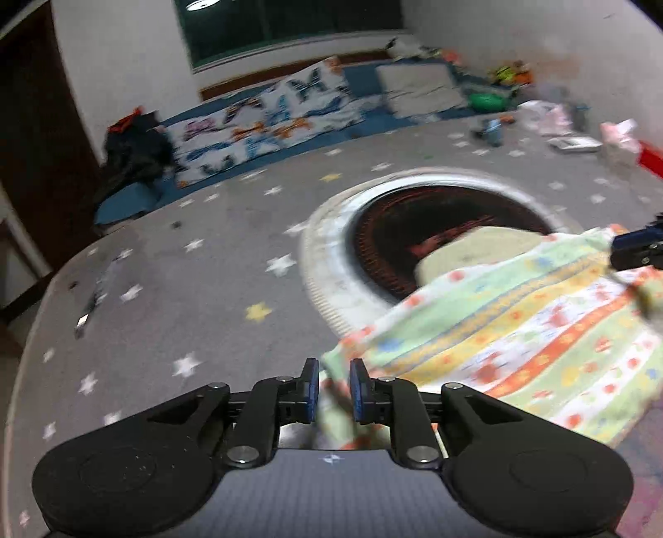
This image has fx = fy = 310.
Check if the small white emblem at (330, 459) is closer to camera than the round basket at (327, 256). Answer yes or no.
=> yes
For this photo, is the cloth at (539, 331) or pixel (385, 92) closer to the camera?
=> the cloth at (539, 331)
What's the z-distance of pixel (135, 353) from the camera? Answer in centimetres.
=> about 23.9 centimetres
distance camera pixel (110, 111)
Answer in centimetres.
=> about 129.6 centimetres
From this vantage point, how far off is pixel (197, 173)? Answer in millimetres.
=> about 1440 millimetres
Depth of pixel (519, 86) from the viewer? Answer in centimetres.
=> about 137.1 centimetres
